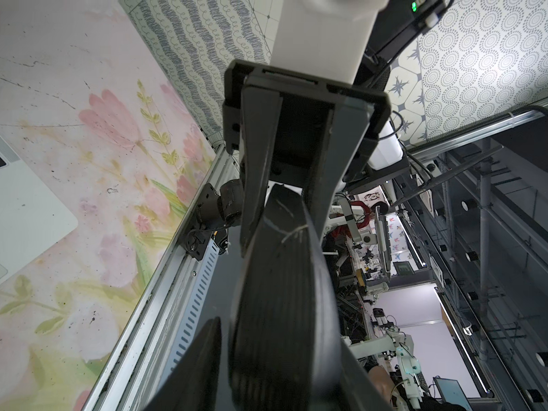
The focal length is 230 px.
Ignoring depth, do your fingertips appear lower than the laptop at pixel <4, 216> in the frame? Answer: yes
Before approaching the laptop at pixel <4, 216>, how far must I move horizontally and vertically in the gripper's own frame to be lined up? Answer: left by 279 mm and down by 37 mm
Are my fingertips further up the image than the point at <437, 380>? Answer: yes
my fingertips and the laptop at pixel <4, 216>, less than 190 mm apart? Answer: no
